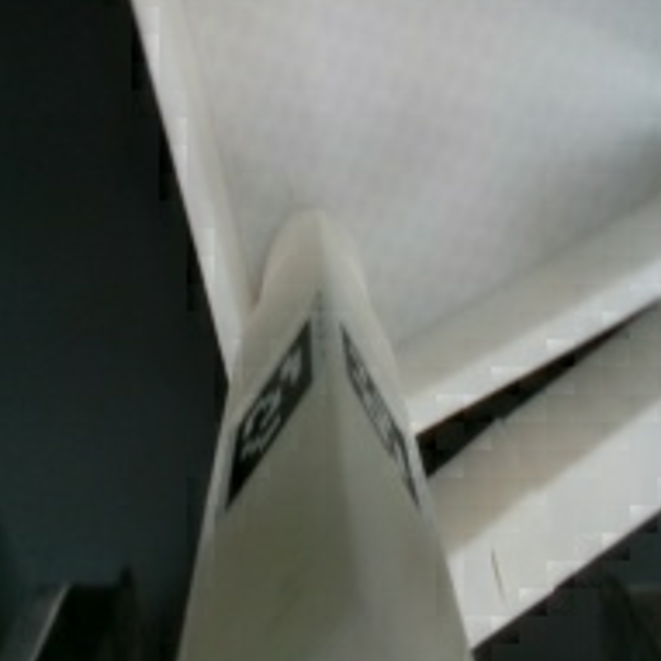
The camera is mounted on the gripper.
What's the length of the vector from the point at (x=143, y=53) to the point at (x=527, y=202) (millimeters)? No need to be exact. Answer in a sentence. The distance separating the point at (x=143, y=53) and the point at (x=527, y=202) is roughly 124 millimetres.
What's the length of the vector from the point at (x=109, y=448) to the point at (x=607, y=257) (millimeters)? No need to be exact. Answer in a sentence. The distance separating the point at (x=109, y=448) and the point at (x=607, y=257) is roughly 169 millimetres.
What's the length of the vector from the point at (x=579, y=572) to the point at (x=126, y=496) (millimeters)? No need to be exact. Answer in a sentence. The distance separating the point at (x=579, y=572) and the point at (x=126, y=496) is roughly 167 millimetres.
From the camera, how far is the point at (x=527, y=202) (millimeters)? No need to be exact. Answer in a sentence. The camera sees the point at (x=527, y=202) at a depth of 180 millimetres.
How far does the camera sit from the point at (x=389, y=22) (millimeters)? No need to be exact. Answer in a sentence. The depth of the point at (x=389, y=22) is 168 millimetres.
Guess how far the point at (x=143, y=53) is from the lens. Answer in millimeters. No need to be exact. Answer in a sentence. The point at (x=143, y=53) appears at a camera distance of 166 millimetres.
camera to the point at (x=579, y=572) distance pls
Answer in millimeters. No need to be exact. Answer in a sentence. From the viewpoint of this photo, the point at (x=579, y=572) is 206 millimetres away.
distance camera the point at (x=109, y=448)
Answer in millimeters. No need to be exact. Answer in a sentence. Looking through the camera, the point at (x=109, y=448) is about 189 millimetres away.
